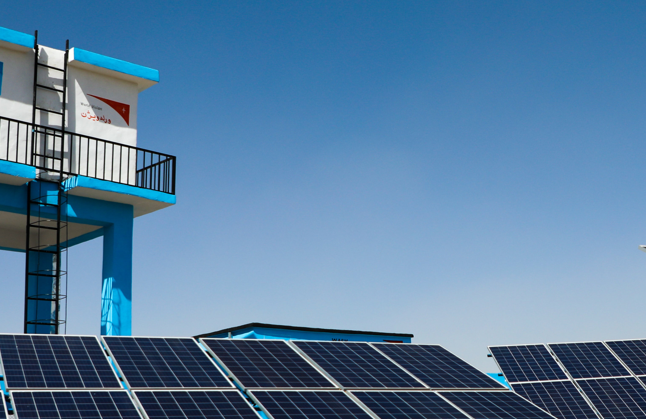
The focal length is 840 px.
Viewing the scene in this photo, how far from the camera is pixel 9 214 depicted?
21794 millimetres

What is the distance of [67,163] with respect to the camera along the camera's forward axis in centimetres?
2124

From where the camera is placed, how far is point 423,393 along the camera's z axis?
1239 cm

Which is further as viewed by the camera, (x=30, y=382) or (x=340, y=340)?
(x=340, y=340)

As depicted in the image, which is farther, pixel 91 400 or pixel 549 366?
pixel 549 366

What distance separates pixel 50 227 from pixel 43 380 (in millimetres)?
10835

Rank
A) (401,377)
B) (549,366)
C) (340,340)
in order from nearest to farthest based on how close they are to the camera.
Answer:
(401,377), (340,340), (549,366)

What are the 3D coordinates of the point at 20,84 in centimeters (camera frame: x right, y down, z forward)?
(-695, -290, 2120)

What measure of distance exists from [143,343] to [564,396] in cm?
947

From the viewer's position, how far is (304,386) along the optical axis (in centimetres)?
1206

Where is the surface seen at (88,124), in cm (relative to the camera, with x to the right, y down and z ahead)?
(-564, -207, 2194)

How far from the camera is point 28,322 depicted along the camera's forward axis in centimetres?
2174

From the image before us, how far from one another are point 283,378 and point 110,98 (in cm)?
1240

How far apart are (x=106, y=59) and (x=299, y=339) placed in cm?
989

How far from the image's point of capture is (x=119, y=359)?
12296mm

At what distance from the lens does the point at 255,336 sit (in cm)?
2516

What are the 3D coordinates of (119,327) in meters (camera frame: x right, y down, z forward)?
(-4.78, 2.85, 21.12)

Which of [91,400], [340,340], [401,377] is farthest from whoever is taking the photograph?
[340,340]

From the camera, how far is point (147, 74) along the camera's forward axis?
22947 mm

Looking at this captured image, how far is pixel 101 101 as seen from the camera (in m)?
22.4

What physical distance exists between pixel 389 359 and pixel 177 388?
12.8ft

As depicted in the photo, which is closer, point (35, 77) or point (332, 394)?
point (332, 394)

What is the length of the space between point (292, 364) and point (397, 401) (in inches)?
76.0
